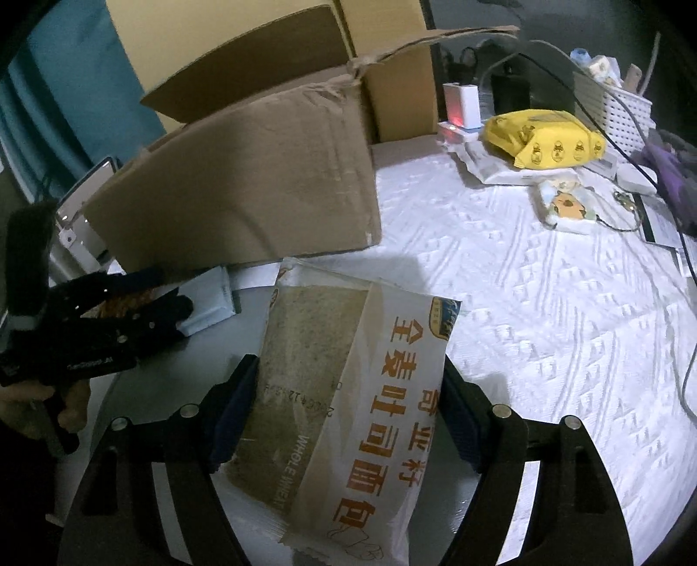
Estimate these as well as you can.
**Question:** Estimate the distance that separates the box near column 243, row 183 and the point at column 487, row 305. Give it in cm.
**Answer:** 16.1

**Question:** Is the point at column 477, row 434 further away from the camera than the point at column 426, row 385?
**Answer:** No.

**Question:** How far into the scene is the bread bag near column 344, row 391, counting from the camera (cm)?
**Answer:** 9.3

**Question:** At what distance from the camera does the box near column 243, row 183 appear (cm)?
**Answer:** 14.2

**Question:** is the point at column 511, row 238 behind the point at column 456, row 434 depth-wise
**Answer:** Yes.

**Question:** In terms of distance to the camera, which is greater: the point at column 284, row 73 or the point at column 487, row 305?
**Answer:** point at column 284, row 73

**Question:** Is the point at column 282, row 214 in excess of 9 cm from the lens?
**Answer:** Yes.

